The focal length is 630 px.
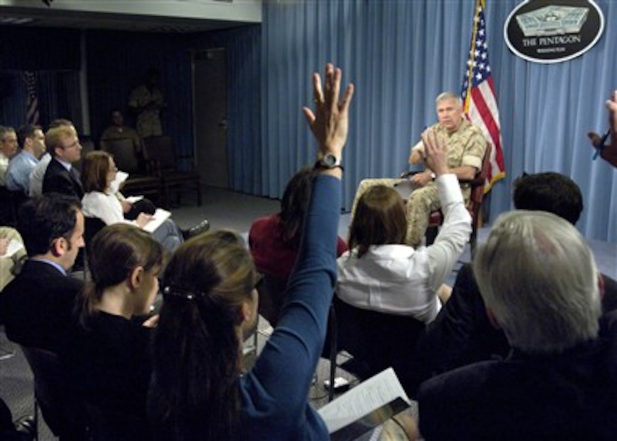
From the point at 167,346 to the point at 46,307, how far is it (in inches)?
37.8

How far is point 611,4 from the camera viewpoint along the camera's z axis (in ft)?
15.7

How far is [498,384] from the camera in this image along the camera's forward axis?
1011mm

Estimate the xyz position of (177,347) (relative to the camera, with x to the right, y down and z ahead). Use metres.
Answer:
(-0.20, 0.20, 0.97)

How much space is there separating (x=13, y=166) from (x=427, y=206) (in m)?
2.99

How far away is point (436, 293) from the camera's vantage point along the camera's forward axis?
2098mm

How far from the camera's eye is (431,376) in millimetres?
2043

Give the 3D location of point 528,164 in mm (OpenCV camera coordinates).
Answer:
(1907, -483, 5449)

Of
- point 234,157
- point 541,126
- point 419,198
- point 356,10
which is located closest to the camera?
point 419,198

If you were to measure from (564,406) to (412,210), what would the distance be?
349 cm

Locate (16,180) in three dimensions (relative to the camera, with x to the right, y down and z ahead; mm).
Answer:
(-2109, -288, 4543)

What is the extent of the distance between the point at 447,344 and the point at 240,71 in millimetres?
6861

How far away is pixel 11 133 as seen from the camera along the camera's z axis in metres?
5.09

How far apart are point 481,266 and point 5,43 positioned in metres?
8.49

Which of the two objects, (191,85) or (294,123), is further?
(191,85)

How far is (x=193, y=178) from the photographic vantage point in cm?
741

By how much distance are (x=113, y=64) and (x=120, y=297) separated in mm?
8424

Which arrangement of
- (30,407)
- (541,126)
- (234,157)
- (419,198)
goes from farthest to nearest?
(234,157), (541,126), (419,198), (30,407)

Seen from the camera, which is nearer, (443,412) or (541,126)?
(443,412)

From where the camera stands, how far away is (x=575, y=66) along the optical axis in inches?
199

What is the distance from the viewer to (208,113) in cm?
898

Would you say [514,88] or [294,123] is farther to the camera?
[294,123]

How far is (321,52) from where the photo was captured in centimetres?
701
